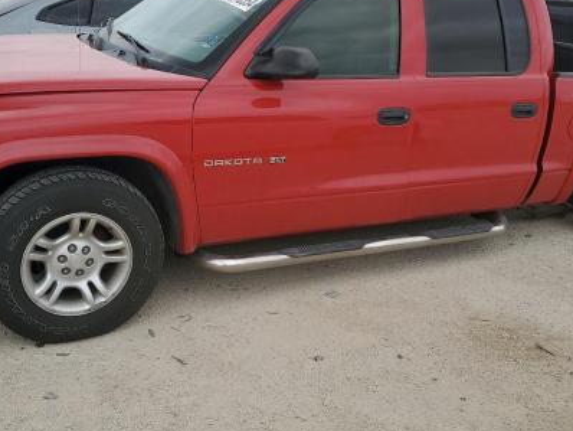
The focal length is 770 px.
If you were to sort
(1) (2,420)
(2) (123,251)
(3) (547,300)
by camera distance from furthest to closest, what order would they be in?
(3) (547,300) → (2) (123,251) → (1) (2,420)

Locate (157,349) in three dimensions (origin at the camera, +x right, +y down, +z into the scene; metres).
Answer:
(-0.60, 0.62, 3.57)

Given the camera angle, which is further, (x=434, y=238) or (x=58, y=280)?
(x=434, y=238)

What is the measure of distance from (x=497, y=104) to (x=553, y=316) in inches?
47.3

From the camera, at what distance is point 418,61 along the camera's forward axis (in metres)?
4.05

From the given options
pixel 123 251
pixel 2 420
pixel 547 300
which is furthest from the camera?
pixel 547 300

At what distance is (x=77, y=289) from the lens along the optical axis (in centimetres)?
356

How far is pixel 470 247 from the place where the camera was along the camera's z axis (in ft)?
16.4

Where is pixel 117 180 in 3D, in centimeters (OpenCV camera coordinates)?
(-77, -16, 347)

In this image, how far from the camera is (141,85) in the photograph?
3.44 meters

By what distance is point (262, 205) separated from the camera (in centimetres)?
384

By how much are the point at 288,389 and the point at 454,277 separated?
62.8 inches

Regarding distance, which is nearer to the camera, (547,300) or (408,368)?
(408,368)

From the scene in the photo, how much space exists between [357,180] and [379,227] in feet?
2.86

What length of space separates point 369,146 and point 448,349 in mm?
1098

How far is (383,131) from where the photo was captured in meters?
4.00

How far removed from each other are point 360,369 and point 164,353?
2.94 feet

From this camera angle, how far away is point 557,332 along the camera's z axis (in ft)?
13.0

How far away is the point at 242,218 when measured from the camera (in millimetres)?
3830

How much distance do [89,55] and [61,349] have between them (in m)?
1.49

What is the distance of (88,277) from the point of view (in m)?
3.54

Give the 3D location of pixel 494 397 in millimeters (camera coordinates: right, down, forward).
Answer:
(899, 783, 3347)

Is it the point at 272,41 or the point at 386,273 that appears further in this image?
the point at 386,273
